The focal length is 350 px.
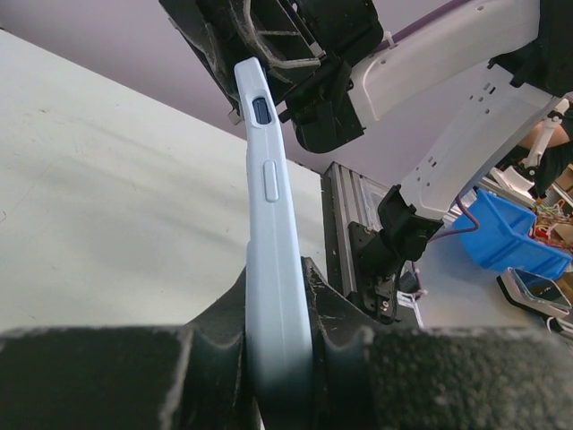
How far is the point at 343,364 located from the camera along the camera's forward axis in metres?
0.033

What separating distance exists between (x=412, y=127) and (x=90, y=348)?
814 millimetres

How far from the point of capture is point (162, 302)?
0.375m

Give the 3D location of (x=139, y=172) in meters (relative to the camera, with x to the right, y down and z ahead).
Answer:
(-0.217, -0.065, 0.503)

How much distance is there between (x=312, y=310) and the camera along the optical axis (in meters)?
0.087

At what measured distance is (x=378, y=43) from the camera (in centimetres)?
31.1

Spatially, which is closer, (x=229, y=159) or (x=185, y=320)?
(x=185, y=320)

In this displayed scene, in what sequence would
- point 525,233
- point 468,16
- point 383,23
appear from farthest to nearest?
point 525,233, point 383,23, point 468,16

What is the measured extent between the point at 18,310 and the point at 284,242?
331mm

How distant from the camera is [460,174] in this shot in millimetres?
435

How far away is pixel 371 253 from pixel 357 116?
0.275 metres

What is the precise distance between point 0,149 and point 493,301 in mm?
871

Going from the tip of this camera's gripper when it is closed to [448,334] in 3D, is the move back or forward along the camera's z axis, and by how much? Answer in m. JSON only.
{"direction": "back", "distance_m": 0.115}

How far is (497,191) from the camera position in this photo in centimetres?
134.0

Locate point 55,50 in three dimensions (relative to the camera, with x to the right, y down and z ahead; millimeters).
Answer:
(-459, -328, 680)

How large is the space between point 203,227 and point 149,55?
0.419 m

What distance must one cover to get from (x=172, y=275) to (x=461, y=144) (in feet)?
1.238

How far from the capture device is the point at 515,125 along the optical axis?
38.8 cm

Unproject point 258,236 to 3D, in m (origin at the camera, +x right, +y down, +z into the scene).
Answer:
(-0.008, 0.005, 0.089)

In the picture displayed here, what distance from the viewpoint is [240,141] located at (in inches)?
27.78

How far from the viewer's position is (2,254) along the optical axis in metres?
0.332

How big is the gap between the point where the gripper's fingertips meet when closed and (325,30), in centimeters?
23.1

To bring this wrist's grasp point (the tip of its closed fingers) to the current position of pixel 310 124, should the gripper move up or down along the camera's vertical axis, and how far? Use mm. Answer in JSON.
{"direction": "up", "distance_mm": 108}

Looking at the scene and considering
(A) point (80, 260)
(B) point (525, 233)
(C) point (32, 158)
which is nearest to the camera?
(A) point (80, 260)

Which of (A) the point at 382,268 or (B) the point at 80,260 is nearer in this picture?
(B) the point at 80,260

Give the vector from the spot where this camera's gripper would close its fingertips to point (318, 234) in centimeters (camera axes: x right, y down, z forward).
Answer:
(5.1, 1.1, 45.3)

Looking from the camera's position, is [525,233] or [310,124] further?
[525,233]
